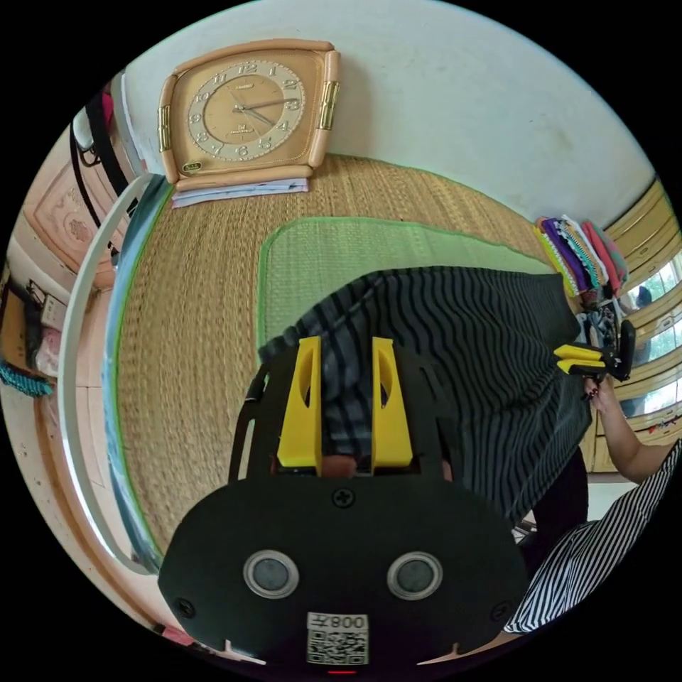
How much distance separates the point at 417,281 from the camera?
11.73 inches

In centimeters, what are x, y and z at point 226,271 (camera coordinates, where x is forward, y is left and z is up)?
(27.3, 18.4, 12.0)

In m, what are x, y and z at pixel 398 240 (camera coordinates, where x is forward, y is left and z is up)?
(0.352, -0.110, 0.210)

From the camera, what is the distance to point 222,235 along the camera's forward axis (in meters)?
0.28

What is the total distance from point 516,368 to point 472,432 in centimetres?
19.5

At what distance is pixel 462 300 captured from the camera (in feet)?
1.06

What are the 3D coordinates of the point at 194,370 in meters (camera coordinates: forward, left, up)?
(0.231, 0.206, -0.032)

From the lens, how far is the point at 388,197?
0.38 meters

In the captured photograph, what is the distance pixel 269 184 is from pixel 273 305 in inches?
11.32

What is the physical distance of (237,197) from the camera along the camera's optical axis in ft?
1.02

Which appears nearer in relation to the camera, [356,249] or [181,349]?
[181,349]

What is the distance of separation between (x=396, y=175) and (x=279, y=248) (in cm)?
42.0

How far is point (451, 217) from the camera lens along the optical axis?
1.372 feet

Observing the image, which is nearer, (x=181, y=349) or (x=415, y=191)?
(x=181, y=349)

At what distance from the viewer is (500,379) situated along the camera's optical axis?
0.987 ft

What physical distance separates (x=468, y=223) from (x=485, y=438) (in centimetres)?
54.5

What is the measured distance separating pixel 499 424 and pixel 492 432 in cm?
2.0

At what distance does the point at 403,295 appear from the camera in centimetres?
29.0

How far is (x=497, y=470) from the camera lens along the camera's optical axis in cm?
25.1

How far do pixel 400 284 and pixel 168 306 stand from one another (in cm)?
36.7
